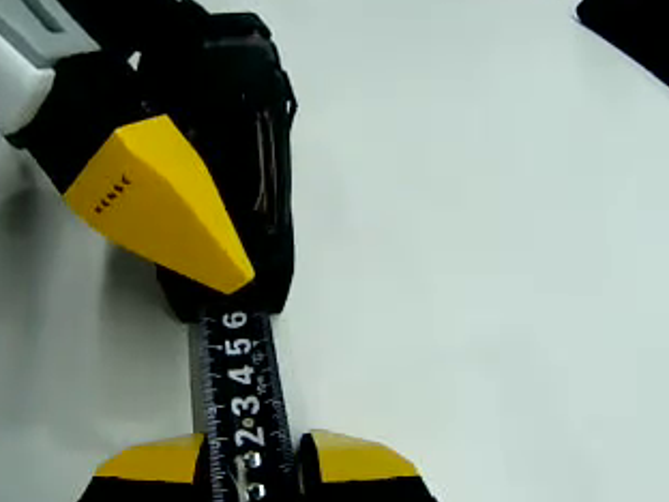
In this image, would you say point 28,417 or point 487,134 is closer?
point 28,417

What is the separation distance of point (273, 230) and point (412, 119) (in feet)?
0.491

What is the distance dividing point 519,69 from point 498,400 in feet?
0.882

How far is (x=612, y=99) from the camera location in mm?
312

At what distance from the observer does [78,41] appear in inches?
3.62

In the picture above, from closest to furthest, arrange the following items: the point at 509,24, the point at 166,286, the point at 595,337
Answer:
the point at 166,286 → the point at 595,337 → the point at 509,24

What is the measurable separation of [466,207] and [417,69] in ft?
0.440

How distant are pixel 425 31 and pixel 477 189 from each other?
0.198 m

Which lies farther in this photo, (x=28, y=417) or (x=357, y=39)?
(x=357, y=39)

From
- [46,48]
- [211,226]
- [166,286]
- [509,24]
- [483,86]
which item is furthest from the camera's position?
[509,24]

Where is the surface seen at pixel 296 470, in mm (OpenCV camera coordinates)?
(-8, 59, 113)

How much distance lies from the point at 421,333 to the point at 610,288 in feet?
0.330

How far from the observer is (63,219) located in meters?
0.175

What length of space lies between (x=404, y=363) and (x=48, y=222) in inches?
6.32

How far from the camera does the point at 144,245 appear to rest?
10.7 centimetres

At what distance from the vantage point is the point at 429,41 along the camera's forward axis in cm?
32.8

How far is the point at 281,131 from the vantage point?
122mm

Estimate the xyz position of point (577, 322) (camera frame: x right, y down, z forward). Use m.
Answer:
(0.103, 0.030, 0.169)

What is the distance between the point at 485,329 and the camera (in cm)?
16.3

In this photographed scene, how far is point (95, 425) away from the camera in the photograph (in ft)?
0.400

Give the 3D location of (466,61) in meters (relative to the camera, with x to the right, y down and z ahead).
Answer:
(0.104, -0.138, 0.313)

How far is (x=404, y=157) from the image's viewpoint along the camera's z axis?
224 mm
